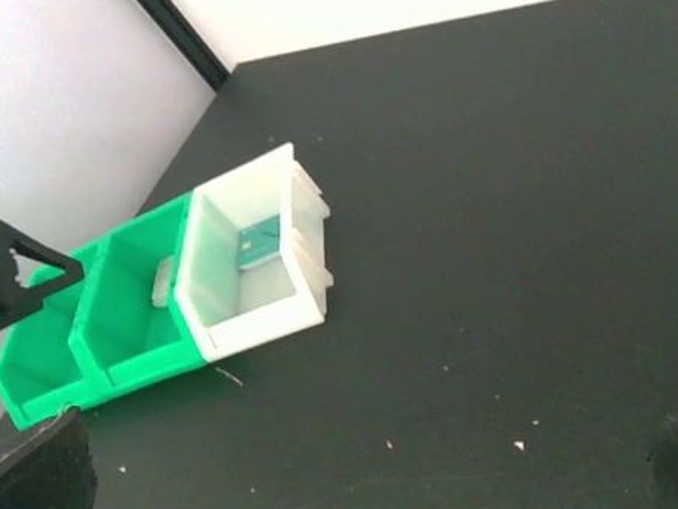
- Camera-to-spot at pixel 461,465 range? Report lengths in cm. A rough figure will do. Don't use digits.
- Thirty-nine centimetres
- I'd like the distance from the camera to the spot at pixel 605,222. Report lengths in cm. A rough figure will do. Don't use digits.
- Forty-four centimetres
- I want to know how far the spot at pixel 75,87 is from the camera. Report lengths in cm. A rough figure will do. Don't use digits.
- Eighty-two centimetres
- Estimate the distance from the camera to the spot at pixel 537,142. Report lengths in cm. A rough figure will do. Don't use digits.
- Fifty-two centimetres
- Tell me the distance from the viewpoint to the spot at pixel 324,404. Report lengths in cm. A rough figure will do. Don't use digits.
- Forty-eight centimetres
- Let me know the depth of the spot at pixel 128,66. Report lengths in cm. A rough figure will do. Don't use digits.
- Eighty-seven centimetres
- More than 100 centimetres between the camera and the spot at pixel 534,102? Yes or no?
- No
